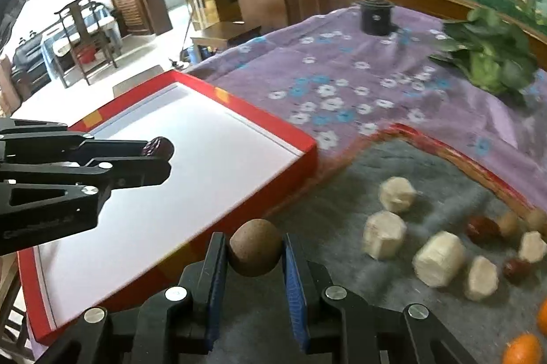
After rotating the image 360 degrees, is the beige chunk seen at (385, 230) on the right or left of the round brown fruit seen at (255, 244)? right
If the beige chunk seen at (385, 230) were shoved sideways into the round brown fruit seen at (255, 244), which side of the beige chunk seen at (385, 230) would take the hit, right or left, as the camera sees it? left
